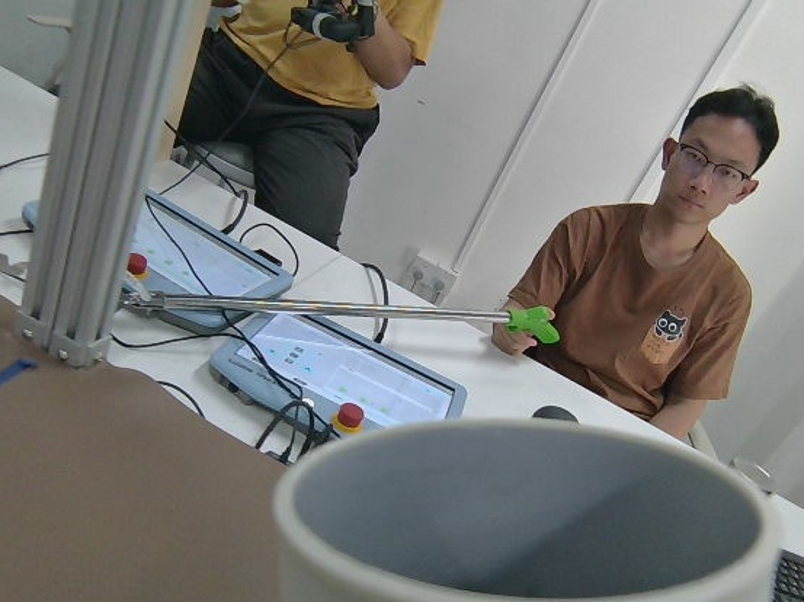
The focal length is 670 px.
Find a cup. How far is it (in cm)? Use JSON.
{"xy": [484, 559], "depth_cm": 15.3}
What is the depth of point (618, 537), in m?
0.143
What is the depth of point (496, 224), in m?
2.387
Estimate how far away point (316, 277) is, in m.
1.109
